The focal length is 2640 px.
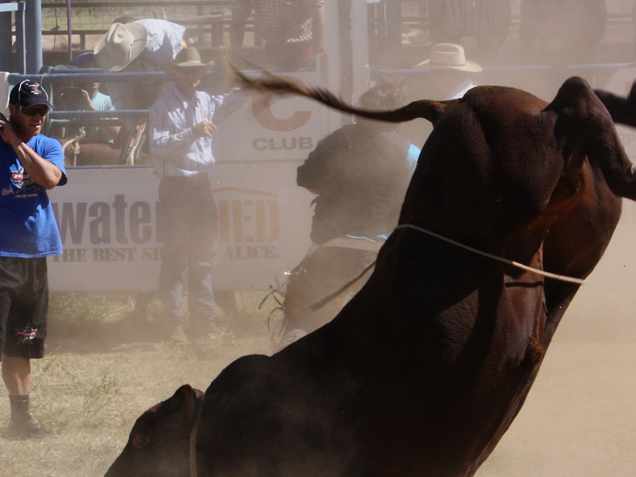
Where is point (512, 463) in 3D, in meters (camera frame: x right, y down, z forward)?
(0.93, 1.07, 12.64)

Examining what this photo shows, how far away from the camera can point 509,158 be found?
609 centimetres

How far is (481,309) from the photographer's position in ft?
20.7

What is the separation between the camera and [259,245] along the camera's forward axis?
63.4ft

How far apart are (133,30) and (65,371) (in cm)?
488

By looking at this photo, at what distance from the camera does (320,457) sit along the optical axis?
693 centimetres

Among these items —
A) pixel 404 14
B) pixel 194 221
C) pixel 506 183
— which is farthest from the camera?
pixel 404 14

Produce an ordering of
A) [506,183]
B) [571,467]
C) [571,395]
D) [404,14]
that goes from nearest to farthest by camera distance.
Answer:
1. [506,183]
2. [571,467]
3. [571,395]
4. [404,14]

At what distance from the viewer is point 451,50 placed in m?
14.0

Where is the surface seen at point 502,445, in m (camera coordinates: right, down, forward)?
(0.92, 1.04, 13.34)

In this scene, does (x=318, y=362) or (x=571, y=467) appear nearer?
(x=318, y=362)

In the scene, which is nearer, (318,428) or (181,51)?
(318,428)

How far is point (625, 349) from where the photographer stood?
17645 mm

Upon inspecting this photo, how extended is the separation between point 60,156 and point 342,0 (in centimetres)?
479

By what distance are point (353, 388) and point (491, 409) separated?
1.42 feet

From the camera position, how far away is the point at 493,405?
6517mm

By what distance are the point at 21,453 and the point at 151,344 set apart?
18.8 feet

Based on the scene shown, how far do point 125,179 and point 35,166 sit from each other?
19.5 feet

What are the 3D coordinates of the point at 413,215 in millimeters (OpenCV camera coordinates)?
(232, -55, 6488)

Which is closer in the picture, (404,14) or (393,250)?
(393,250)

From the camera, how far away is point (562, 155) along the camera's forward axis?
603cm

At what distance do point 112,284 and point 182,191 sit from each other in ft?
4.30

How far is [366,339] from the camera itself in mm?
6698
